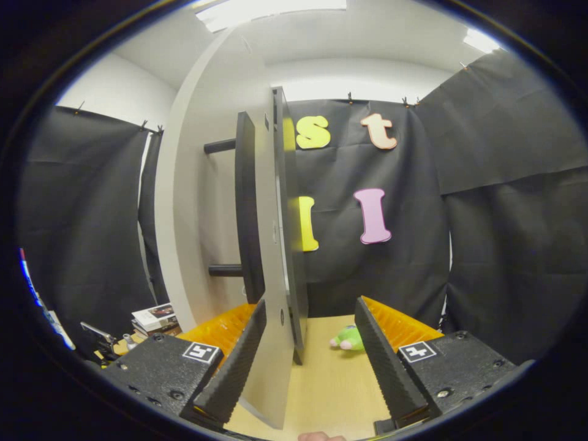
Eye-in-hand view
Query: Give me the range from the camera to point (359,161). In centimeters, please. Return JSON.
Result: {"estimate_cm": 92.5}
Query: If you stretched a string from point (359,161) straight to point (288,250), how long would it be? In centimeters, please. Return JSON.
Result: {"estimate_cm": 73.0}
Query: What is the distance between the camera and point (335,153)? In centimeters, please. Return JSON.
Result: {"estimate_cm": 96.9}
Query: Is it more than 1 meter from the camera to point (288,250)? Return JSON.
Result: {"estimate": false}
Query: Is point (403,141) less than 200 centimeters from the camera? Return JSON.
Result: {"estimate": true}
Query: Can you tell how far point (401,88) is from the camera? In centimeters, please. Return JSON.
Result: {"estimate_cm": 86.3}
